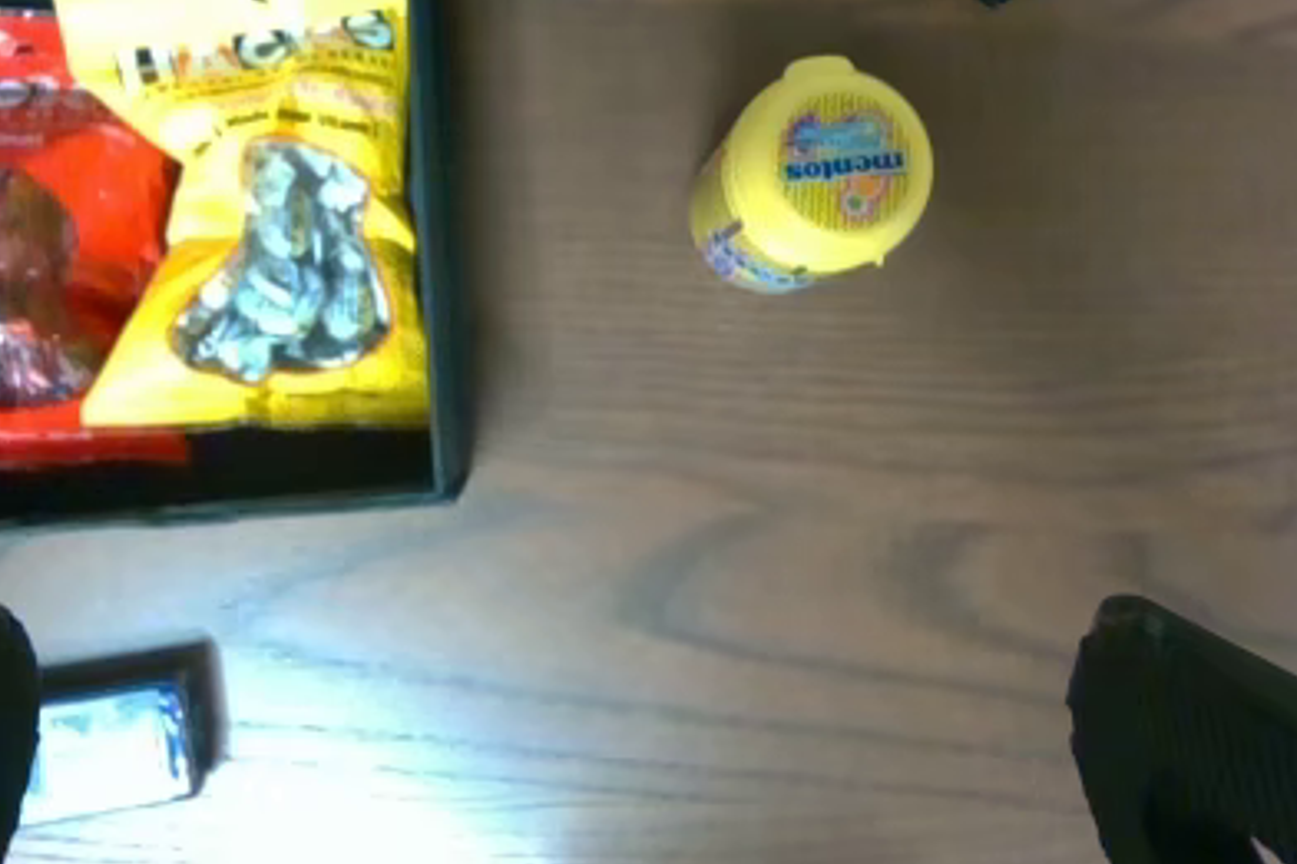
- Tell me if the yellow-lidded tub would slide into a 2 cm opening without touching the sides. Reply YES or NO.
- NO
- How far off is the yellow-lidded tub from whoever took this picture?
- 29.0 cm
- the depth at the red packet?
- 32.4 cm
